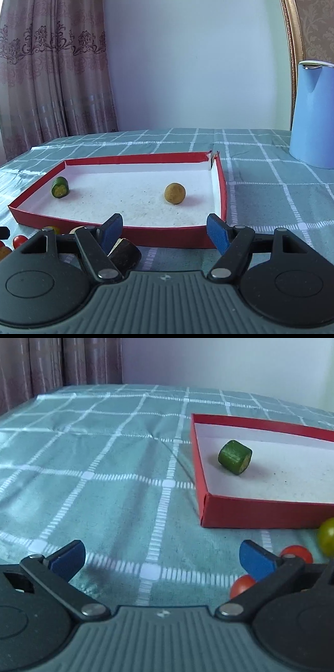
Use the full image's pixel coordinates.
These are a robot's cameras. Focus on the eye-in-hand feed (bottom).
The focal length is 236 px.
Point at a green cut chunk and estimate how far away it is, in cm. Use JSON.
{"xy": [234, 457], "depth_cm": 24.1}
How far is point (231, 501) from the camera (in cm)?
16.8
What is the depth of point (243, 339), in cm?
92.8
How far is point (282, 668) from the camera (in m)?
0.036
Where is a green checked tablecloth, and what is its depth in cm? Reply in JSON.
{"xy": [75, 462], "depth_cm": 26.7}
